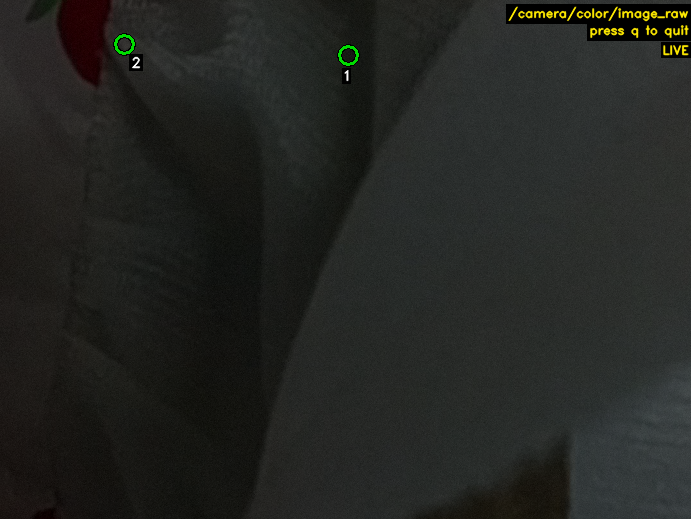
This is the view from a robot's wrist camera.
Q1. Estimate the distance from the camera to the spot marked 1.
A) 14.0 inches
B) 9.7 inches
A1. B

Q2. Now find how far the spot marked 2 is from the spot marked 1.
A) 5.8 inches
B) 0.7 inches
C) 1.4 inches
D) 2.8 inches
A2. D

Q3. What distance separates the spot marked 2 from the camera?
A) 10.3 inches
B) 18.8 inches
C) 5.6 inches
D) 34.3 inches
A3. A

